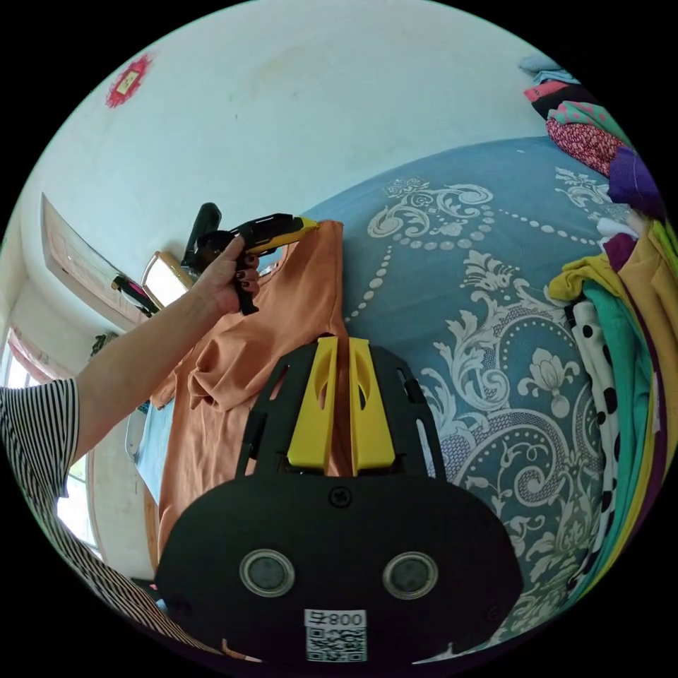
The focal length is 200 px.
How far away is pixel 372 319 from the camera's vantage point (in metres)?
0.214

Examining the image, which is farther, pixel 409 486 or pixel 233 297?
pixel 233 297

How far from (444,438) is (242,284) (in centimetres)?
27.6

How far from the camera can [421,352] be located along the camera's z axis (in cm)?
16.6

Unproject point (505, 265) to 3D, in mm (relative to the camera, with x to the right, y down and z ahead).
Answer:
(169, -83, 152)

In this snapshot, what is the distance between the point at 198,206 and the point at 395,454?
821 millimetres

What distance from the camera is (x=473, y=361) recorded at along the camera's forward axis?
5.43 inches

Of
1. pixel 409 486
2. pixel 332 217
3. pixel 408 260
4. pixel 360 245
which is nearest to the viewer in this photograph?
pixel 409 486

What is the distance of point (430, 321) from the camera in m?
0.175

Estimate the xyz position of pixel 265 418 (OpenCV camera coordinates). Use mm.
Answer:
(-30, 29, 72)

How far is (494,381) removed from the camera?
0.122 metres

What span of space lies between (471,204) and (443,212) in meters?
0.049

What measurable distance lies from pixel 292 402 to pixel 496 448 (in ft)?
0.457

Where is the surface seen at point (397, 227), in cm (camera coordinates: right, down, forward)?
(8.8, -18.2, 26.9)

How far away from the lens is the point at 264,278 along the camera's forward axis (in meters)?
0.407

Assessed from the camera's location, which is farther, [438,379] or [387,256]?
[387,256]

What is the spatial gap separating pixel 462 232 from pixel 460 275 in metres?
0.080

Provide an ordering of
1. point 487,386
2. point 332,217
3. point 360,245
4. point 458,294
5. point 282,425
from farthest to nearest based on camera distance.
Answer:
point 332,217, point 360,245, point 458,294, point 487,386, point 282,425

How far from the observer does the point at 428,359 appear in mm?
160

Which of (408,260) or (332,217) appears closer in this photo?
(408,260)

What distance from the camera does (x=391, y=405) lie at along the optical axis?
0.252 ft

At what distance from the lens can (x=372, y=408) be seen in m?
0.077

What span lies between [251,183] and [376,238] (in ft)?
1.551
